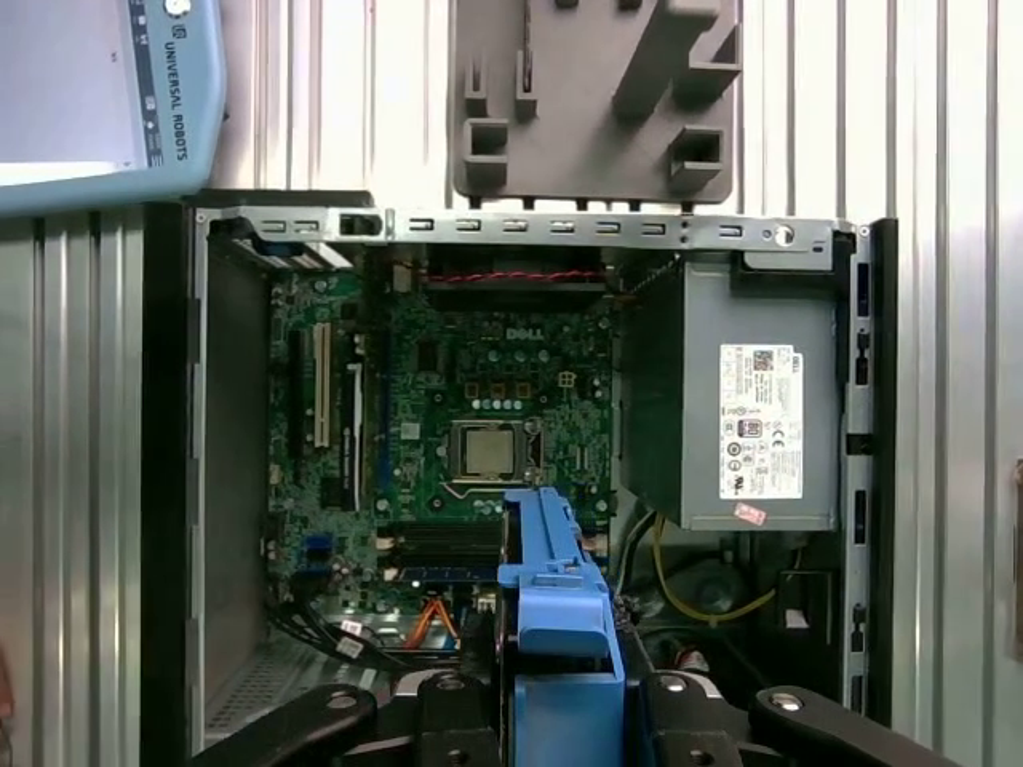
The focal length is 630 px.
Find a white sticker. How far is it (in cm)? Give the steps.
Position in the image: (761, 376)
Edge pixels: (761, 345), (761, 497)
Apparent span = 497 - 345 = 152 px
Real span ≈ 7.6 cm
Distance = focal length × real span / apparent span = 630 × 7.6 / 152 = 31.5 cm
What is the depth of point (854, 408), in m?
0.31
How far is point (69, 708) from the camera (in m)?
0.46
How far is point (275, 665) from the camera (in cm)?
40.9
